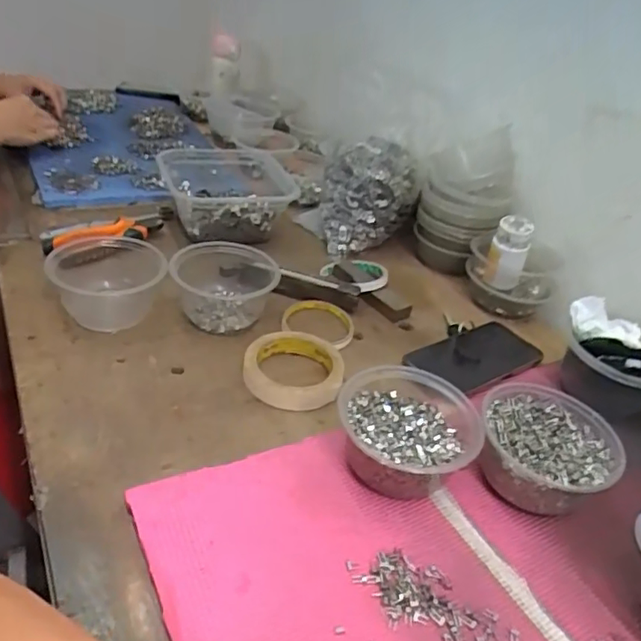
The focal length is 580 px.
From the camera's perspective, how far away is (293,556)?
0.41 meters

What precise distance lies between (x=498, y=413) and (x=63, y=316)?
439 millimetres

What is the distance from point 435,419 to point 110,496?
26.9 cm

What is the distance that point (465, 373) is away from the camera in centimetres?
77.1

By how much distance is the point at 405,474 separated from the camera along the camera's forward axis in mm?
435

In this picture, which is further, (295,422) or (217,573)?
(295,422)

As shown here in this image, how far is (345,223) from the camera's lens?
0.80 meters

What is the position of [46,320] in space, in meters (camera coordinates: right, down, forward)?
(-0.280, 0.000, 0.591)

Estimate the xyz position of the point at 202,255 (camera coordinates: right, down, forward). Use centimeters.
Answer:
(-13.6, -7.5, 66.1)

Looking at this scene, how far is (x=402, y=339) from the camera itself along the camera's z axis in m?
0.68

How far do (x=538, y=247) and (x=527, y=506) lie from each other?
1.368ft

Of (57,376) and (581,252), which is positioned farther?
(581,252)

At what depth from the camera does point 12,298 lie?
2.061ft

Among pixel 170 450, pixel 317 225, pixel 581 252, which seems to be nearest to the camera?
pixel 170 450

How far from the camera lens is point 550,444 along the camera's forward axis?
48.4 centimetres

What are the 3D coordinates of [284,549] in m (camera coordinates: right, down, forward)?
(-0.026, 0.163, 0.411)

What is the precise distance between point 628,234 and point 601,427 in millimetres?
289

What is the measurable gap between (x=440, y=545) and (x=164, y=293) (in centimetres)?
39.1

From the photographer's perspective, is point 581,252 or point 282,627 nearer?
point 282,627

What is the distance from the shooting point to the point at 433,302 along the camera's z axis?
2.461ft

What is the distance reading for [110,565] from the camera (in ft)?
1.29

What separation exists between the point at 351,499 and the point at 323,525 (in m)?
0.04

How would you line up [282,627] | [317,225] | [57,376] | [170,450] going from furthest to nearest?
[317,225], [57,376], [170,450], [282,627]
